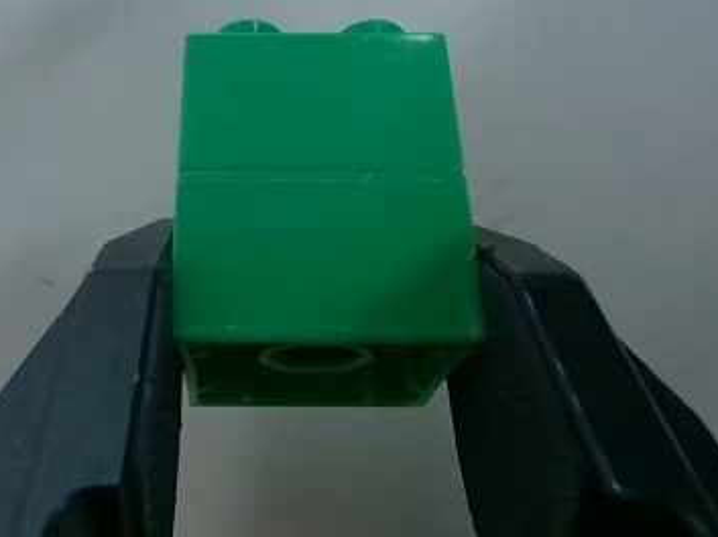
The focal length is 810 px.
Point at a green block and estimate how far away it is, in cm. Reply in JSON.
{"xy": [324, 236], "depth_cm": 8.3}
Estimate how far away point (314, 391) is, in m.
0.09
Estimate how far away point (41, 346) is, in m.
0.07
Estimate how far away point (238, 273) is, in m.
0.08
